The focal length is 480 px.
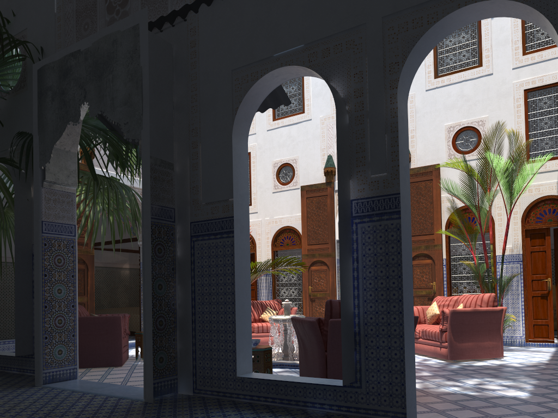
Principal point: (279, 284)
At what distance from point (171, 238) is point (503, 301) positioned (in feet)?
16.0

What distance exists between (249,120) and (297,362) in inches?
103

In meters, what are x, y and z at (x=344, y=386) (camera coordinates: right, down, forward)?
(0.34, 0.53, 2.47)

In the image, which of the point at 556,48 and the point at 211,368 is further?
the point at 556,48

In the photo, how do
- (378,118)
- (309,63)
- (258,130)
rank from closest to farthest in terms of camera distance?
(378,118) → (309,63) → (258,130)

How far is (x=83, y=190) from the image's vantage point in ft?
17.4

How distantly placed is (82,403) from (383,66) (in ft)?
8.27

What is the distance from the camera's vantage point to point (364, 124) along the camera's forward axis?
2.43 m

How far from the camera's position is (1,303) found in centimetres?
815

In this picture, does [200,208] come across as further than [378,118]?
Yes

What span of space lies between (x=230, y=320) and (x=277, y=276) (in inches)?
212

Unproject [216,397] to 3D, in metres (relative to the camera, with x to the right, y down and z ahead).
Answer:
(-0.38, 0.69, 2.93)

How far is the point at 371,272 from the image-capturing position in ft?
7.85

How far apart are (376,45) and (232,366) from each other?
1.91 meters

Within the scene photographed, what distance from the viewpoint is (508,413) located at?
2.75 metres

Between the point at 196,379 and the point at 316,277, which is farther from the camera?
the point at 316,277

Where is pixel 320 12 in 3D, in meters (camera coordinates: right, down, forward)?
(0.22, -1.46, 2.56)

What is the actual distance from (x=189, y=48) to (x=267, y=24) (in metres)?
0.62

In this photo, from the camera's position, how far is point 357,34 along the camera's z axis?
8.04 ft

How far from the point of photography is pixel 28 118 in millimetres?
4105

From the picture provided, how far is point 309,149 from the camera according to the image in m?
7.91

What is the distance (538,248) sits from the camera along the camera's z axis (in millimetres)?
6094

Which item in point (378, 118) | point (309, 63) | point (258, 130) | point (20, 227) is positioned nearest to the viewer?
point (378, 118)
